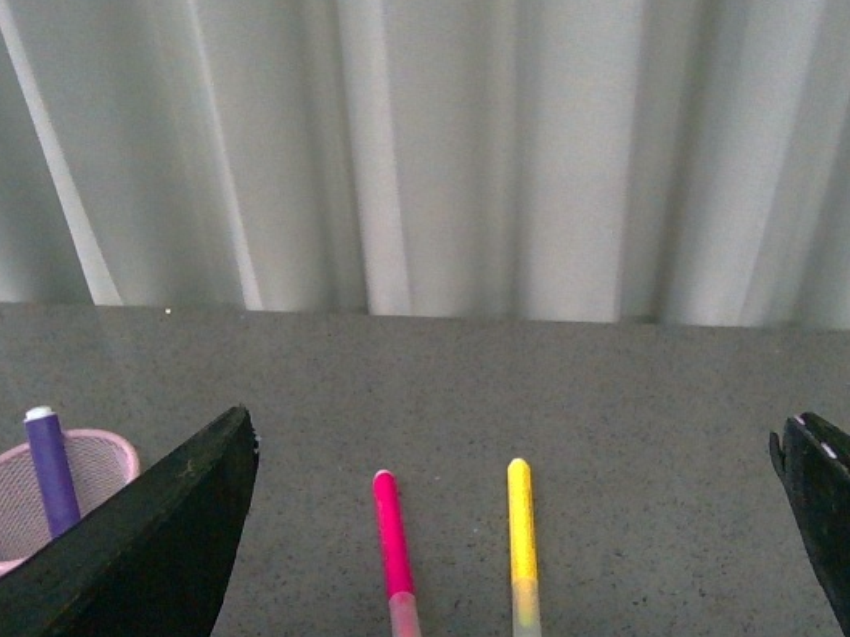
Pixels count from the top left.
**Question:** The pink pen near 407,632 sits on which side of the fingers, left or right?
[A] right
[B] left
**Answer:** [B] left

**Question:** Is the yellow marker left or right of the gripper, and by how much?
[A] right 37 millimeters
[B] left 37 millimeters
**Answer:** [A] right 37 millimeters

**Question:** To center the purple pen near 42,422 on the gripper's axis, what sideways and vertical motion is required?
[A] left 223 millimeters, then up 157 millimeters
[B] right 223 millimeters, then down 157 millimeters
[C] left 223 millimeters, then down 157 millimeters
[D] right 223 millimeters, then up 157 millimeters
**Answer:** [C] left 223 millimeters, then down 157 millimeters

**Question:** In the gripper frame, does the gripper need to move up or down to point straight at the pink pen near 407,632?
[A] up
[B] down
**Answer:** [B] down

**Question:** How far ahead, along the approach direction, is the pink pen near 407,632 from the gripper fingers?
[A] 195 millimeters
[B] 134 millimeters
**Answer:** [B] 134 millimeters

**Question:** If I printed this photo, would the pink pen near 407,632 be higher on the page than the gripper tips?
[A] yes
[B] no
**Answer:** [B] no

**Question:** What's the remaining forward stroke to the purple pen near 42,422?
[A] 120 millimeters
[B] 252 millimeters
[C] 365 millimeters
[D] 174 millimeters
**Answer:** [D] 174 millimeters

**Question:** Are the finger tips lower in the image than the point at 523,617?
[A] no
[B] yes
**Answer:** [A] no

